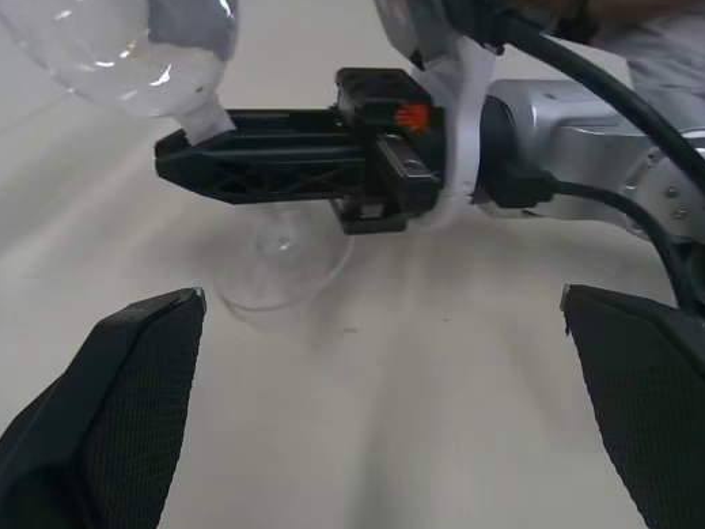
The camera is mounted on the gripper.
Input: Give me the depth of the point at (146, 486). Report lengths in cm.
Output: 7.3
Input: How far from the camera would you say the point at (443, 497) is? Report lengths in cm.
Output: 19.0
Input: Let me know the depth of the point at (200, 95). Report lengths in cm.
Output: 16.2
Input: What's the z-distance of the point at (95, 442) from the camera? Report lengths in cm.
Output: 6.0
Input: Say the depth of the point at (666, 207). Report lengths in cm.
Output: 21.2
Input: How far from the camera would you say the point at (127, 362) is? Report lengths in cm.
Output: 6.8
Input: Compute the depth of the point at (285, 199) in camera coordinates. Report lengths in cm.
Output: 19.5
